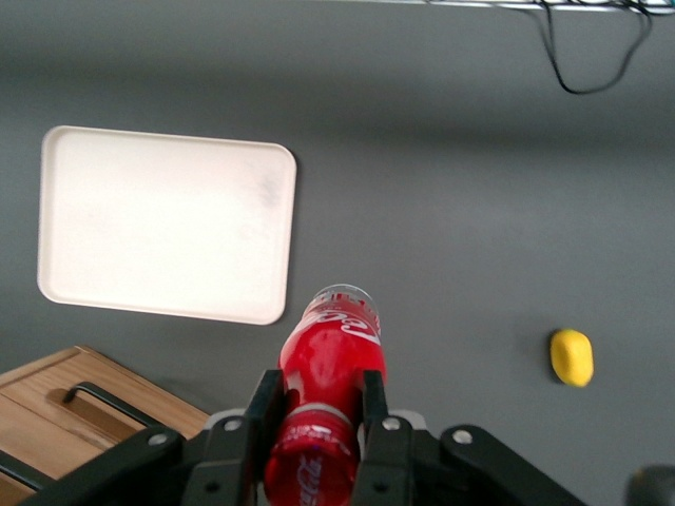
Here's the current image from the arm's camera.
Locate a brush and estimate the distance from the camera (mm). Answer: not in frame
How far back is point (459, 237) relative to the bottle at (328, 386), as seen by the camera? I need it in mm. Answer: 456 millimeters
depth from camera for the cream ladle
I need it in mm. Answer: not in the image
